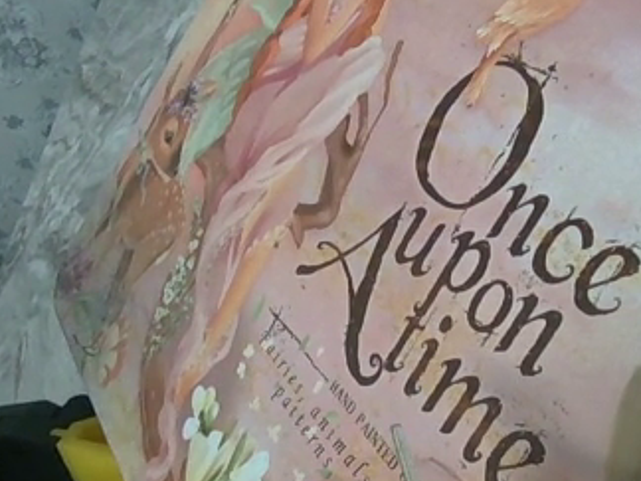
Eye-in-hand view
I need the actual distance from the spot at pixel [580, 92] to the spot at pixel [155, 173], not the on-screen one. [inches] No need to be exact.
Approximately 5 in.
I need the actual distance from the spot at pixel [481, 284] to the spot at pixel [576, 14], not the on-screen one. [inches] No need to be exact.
Approximately 2 in.
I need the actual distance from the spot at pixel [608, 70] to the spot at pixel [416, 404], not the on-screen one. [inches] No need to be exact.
Approximately 2 in.
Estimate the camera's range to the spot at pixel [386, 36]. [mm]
It's 160 mm away.
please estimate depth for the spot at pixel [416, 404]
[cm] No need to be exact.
I'd say 12 cm.
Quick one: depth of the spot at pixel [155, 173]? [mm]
225 mm, roughly.
